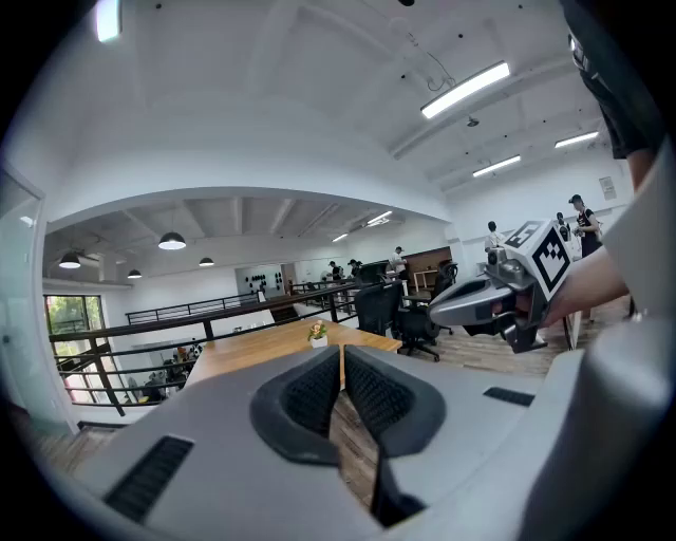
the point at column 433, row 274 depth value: 4.94 m
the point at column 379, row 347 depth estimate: 0.71 m
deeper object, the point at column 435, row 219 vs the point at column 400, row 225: the point at column 400, row 225
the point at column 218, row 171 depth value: 1.23 m
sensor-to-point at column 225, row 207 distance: 3.69 m
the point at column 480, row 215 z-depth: 3.62 m
